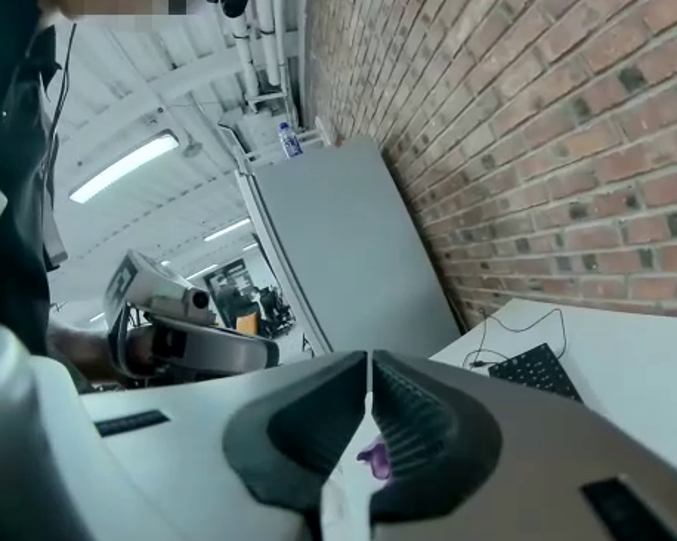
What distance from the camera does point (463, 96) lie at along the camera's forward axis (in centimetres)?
39.6

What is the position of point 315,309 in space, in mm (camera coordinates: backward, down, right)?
(-796, 139, -82)

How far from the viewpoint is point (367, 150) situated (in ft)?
2.637

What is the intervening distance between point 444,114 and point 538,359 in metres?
0.642

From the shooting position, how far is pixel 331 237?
798mm

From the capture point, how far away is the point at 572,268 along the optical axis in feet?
1.104

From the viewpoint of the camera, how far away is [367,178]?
807 mm

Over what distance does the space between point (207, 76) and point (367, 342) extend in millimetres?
1973

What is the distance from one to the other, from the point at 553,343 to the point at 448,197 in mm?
531

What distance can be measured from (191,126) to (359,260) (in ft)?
7.092

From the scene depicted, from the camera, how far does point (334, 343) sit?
804mm

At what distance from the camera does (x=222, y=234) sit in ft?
11.502

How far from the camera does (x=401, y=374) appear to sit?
8.8 centimetres

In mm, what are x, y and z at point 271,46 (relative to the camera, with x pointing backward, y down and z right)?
(-1045, -1447, -512)

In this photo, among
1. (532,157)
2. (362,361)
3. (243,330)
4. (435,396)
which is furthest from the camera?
(243,330)

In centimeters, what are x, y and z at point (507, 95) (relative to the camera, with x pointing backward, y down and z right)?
(-29.2, -35.7, 34.0)

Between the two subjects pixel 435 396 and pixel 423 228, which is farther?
pixel 423 228

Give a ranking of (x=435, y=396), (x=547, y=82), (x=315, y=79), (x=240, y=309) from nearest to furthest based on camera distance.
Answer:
(x=435, y=396) → (x=547, y=82) → (x=315, y=79) → (x=240, y=309)

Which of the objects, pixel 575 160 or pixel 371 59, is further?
pixel 371 59

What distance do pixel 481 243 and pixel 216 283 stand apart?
3.839m

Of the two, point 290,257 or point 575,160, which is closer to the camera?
point 575,160

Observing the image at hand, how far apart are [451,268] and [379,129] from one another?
27.14 inches

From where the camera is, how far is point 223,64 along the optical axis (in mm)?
1129
